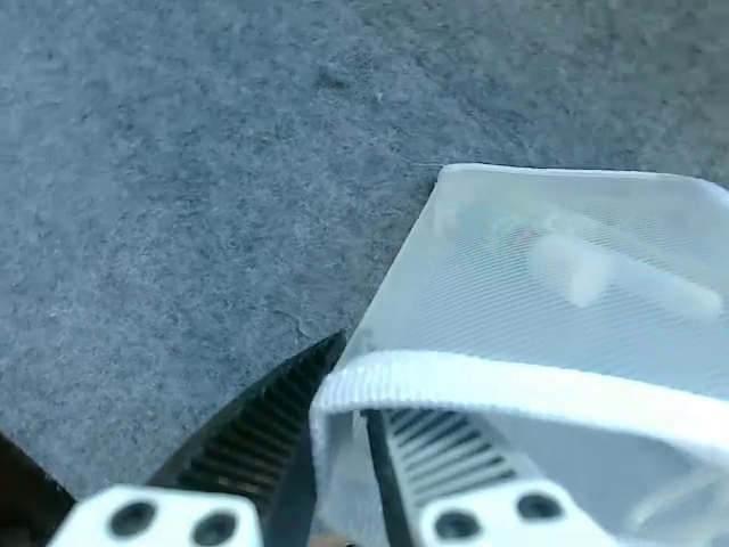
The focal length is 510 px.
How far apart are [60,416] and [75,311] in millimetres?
58

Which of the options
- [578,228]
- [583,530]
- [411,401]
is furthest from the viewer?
[578,228]

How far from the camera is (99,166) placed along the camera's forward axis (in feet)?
0.949

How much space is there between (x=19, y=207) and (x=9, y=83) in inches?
2.83

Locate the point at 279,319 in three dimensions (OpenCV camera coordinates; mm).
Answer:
(-48, 25, 285)

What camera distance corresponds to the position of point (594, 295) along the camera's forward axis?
0.250 meters

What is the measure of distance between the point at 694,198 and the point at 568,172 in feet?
0.216

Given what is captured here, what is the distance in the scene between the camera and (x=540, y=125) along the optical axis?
0.286 m

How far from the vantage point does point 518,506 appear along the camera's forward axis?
3.03 inches

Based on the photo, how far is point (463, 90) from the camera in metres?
0.287

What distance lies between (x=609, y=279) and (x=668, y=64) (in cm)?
13.2

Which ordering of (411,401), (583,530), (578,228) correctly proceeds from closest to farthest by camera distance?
(583,530) → (411,401) → (578,228)

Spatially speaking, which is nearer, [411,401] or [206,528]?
[206,528]

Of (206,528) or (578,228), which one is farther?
(578,228)

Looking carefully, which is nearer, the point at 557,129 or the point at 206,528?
the point at 206,528

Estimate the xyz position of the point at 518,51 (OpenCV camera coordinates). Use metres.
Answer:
(0.086, -0.124, 0.287)

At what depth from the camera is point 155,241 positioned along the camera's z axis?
28.8cm

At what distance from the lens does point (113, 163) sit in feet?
0.949

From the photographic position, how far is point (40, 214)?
28.8cm

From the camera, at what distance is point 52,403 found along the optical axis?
0.926 feet

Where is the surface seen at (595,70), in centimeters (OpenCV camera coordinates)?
(12.7, -11.4, 28.6)

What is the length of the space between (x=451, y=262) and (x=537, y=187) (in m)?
0.062

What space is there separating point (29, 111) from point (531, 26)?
11.27 inches
